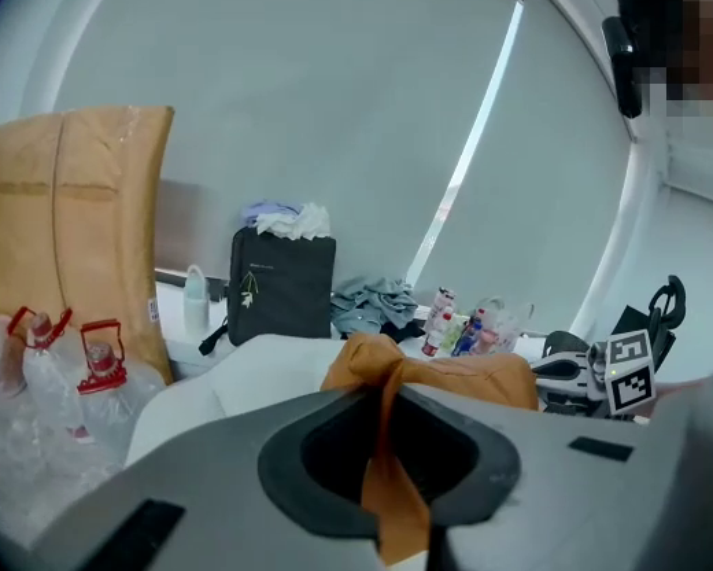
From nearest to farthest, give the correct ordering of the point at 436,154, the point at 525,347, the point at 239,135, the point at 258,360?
the point at 258,360 → the point at 239,135 → the point at 436,154 → the point at 525,347

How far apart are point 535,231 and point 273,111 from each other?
1.328 meters

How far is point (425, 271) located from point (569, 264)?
120.9 centimetres

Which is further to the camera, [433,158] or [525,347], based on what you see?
[525,347]

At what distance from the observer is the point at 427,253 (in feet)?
2.874

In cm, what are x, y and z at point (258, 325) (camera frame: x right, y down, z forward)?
(-29.4, 12.0, 59.2)

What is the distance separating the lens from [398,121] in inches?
23.57

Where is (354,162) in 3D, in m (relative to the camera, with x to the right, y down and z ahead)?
(-0.013, -0.419, 0.647)

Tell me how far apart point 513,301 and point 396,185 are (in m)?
1.019

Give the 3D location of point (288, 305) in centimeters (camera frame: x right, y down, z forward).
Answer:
(-21.0, 6.1, 62.9)

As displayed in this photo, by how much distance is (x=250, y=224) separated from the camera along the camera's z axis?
59.2 cm

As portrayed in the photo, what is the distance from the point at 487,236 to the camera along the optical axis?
864 millimetres

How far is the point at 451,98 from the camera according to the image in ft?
1.869

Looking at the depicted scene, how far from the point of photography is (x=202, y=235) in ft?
2.058

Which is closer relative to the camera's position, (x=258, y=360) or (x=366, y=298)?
(x=258, y=360)

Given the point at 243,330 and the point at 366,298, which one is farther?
the point at 366,298

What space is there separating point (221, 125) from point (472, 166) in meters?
0.928

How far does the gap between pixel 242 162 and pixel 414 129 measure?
1.959 feet

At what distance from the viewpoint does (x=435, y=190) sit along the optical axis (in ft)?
2.421

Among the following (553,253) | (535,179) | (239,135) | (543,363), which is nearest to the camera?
(543,363)

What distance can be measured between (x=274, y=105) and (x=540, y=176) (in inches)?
48.18

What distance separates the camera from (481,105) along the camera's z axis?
587mm

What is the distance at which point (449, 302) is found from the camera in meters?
0.861
